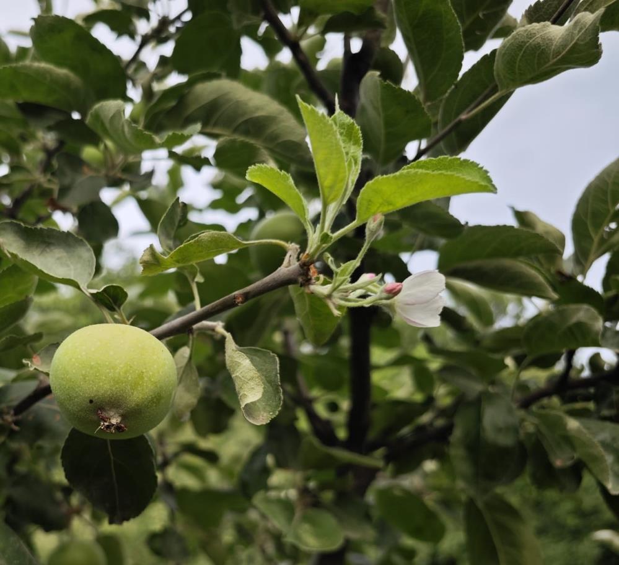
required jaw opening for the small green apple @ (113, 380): 4.6 cm.
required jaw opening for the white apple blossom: 2.1 cm.
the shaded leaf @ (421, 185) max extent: 4.8 cm.
